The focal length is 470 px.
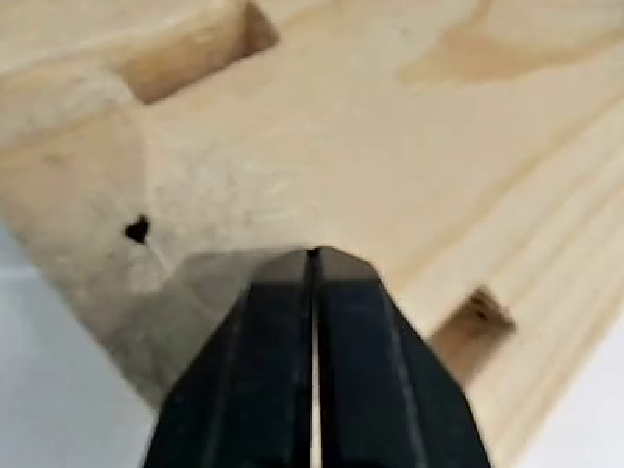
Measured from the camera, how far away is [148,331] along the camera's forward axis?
8.8cm

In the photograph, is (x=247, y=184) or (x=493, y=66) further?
(x=493, y=66)

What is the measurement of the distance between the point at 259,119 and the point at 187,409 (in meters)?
0.07

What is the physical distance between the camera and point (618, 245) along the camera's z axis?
132mm

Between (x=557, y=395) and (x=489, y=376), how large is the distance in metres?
0.02

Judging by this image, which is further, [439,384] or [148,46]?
[148,46]

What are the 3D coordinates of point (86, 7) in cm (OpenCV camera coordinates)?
(-5.0, -5.0, 10.4)

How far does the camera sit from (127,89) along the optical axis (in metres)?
0.10

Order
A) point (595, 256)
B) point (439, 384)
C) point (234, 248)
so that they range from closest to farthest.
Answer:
point (439, 384) → point (234, 248) → point (595, 256)

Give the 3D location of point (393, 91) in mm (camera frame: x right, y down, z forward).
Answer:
(20, -36, 121)

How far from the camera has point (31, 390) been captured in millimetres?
92

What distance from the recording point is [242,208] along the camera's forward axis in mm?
103

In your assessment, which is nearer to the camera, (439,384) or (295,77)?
(439,384)

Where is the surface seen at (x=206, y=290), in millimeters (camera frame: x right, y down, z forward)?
(-21, 11, 94)

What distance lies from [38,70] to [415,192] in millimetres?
87

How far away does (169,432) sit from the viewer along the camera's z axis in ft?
0.20

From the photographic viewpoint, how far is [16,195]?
0.09m

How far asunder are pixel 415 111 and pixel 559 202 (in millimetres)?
46

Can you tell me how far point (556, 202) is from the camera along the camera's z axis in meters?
0.13

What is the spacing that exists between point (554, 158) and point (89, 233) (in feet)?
0.39

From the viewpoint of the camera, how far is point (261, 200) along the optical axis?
0.10 meters

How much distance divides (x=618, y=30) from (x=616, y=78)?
2.0 centimetres

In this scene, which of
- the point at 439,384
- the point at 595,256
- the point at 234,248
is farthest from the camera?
the point at 595,256
